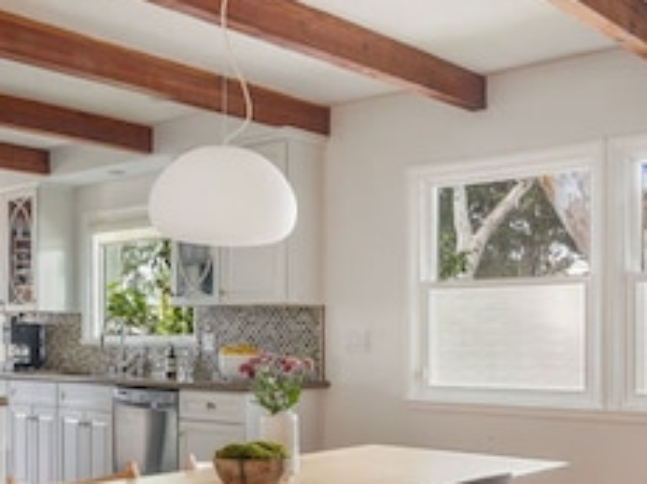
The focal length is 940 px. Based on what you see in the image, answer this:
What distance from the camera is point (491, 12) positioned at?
150 inches

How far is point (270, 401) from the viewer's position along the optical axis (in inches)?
113

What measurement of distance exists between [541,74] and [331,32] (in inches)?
46.1

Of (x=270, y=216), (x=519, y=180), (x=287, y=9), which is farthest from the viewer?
(x=519, y=180)

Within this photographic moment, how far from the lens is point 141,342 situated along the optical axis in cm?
661

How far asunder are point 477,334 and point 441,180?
0.81m

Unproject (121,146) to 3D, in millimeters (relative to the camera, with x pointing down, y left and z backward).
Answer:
(-566, 1230, -5929)

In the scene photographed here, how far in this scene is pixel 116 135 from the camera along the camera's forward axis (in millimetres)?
5910

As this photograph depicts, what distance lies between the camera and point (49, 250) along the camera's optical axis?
7.06 m

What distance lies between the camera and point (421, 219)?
4.89m

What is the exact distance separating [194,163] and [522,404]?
7.57 feet

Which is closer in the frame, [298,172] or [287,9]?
[287,9]

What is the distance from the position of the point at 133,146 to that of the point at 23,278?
1.78 meters

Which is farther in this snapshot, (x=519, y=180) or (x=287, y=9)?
(x=519, y=180)

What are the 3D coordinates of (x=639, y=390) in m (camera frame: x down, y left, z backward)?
(0.66, -1.41, -4.05)

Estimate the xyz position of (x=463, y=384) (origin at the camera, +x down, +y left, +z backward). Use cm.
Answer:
(73, -72, -470)

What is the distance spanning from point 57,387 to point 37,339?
3.40ft

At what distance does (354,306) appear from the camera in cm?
510

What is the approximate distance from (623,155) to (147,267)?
12.2 ft

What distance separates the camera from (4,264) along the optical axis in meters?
7.24

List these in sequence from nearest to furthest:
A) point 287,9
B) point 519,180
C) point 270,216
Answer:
1. point 270,216
2. point 287,9
3. point 519,180

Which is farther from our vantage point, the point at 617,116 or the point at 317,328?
the point at 317,328

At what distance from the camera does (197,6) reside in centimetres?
332
